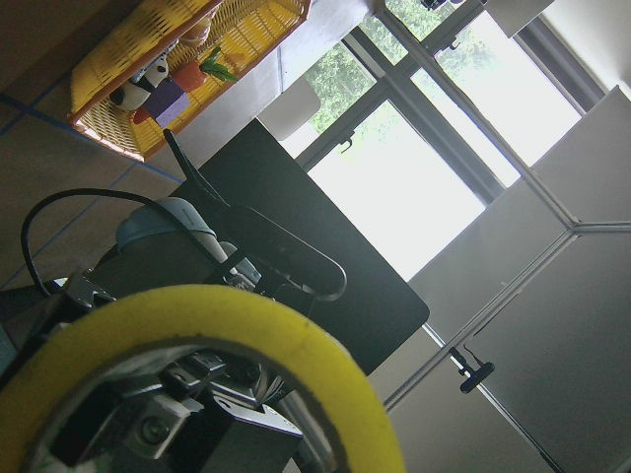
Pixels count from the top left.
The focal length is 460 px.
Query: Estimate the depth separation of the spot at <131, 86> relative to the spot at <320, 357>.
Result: 43.4 cm
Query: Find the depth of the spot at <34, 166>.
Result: 67.4 cm
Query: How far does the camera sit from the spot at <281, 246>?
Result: 28.1 cm
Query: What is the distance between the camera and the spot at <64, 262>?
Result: 111.9 cm
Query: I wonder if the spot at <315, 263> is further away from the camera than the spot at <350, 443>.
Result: yes
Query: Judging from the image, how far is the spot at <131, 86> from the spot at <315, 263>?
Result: 45.0 cm
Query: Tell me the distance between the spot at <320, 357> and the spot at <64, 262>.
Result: 113.9 cm
